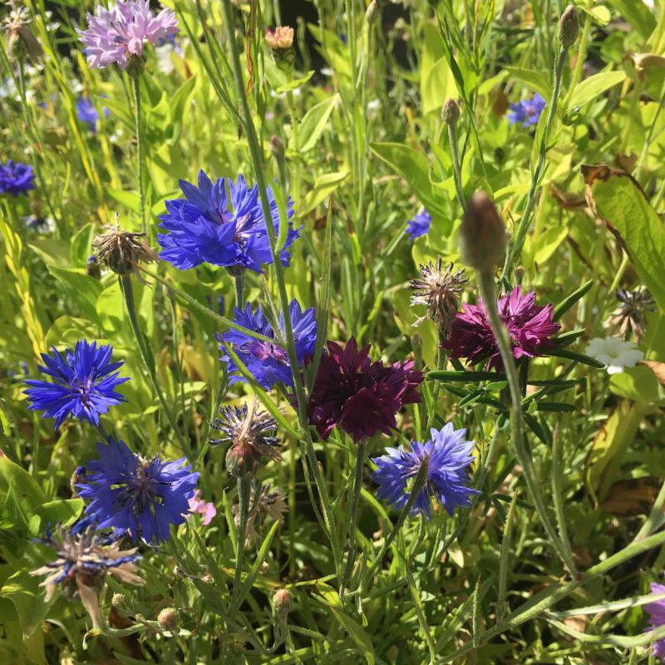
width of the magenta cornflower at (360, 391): 0.037 metres.
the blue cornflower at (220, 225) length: 0.047 metres.
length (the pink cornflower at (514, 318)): 0.038 metres.
